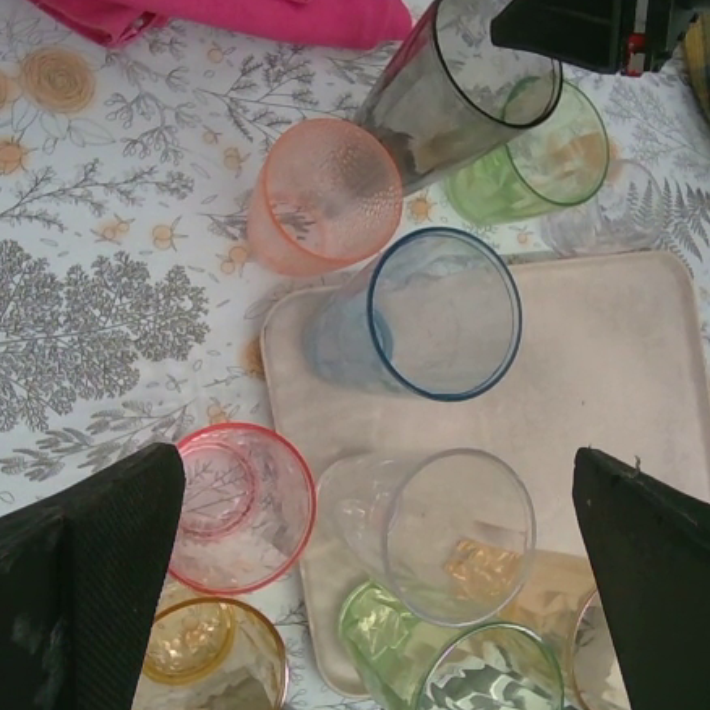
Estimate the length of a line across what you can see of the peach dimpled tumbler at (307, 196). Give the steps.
Physical size: about 8.0 cm
Opposite edges: (254, 188), (400, 212)
Size in pixels = sqrt((400 - 254)^2 + (212 - 188)^2) = 148 px
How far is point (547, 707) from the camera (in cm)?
31.1
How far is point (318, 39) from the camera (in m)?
0.416
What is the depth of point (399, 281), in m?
0.329
